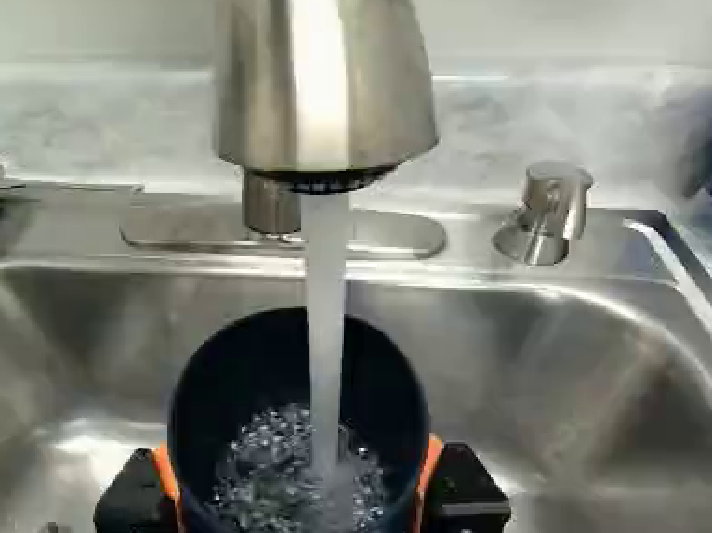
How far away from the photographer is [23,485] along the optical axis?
0.346m

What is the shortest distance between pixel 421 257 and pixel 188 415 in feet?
0.801

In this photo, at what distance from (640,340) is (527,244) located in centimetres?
9.6

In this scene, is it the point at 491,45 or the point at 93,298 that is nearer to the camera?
the point at 93,298

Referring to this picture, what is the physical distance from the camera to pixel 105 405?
39.7 cm

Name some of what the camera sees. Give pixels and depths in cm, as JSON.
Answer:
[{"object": "faucet", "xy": [320, 41], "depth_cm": 9.7}, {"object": "soap pump", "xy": [547, 214], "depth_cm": 32.9}]

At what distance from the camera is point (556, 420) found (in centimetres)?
35.9

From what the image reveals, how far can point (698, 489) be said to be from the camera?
256mm

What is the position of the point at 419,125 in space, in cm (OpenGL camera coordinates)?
(1.2, 2.8, -10.0)

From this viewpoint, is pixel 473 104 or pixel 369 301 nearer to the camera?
pixel 369 301

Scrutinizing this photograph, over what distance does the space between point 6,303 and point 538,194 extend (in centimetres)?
40.8

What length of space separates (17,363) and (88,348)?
2.41 inches

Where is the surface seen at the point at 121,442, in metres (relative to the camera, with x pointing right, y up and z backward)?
(-0.233, -0.175, -0.396)

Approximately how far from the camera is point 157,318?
0.346 metres

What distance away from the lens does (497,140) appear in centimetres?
39.9

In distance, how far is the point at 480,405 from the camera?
1.255 ft

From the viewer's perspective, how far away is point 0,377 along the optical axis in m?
0.337
